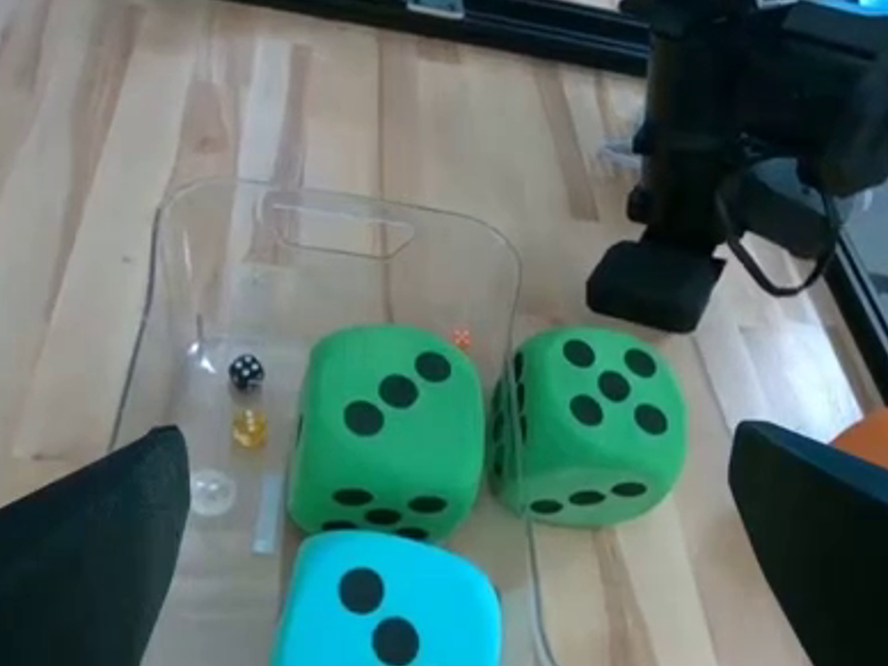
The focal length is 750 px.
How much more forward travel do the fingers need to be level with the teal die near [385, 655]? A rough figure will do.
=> Approximately 11 cm.
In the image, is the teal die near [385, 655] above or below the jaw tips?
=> The teal die near [385, 655] appears below the jaw tips in the image.
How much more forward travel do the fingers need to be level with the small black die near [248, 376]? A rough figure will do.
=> Approximately 27 cm.
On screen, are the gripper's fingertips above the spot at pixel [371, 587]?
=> Yes.
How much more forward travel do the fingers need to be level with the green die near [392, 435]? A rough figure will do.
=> Approximately 18 cm.
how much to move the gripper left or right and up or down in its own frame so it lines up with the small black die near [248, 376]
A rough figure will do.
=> Move 10 cm to the left and 10 cm down.
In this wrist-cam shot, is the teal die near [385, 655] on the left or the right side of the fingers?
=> Left, I think.
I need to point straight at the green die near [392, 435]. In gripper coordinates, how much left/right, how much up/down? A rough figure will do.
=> Aligning the claw with the green die near [392, 435] in the end effector's frame takes 2 cm to the left and 9 cm down.
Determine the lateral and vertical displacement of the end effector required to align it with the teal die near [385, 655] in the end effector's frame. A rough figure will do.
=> To line the gripper up with the teal die near [385, 655] in its own frame, it should move 2 cm to the left and 14 cm down.
